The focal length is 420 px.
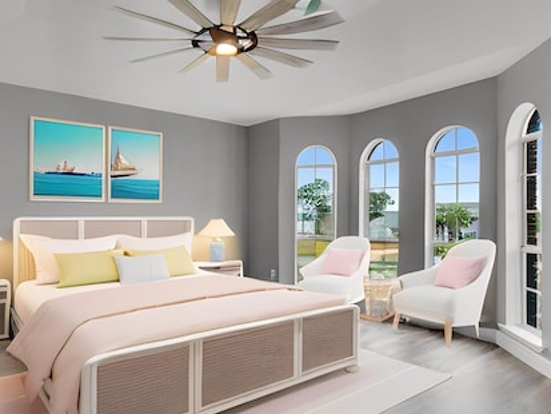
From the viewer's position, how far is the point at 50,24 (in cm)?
280

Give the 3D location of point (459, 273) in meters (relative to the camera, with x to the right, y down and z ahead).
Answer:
(1.72, 0.63, 4.09)

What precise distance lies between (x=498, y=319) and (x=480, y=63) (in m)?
2.35

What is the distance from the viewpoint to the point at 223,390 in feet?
7.94

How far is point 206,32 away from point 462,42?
1.94 metres

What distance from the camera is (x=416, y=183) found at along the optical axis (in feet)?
16.3

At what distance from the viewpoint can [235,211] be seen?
5972 mm

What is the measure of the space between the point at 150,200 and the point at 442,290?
3358 millimetres

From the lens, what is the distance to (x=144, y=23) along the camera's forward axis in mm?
2779

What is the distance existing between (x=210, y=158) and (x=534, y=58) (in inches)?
146

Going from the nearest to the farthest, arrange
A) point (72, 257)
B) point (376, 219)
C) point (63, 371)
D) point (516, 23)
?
point (63, 371)
point (516, 23)
point (72, 257)
point (376, 219)

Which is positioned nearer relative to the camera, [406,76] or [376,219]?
[406,76]

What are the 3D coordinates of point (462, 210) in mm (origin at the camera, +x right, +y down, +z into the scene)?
(1987, 39, 4663)

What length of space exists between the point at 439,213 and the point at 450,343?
151cm

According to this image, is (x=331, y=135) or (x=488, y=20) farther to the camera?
(x=331, y=135)

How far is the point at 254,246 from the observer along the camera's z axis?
6.04 m

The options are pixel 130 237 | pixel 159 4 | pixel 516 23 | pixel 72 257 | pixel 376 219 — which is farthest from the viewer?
pixel 376 219

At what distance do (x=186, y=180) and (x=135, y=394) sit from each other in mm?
3619

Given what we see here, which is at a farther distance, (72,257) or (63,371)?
(72,257)

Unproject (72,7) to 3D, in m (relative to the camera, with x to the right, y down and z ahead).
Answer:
(-1.28, -1.26, 2.57)

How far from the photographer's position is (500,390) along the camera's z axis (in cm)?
299

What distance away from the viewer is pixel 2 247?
396 centimetres

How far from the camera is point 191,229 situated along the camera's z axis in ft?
17.6
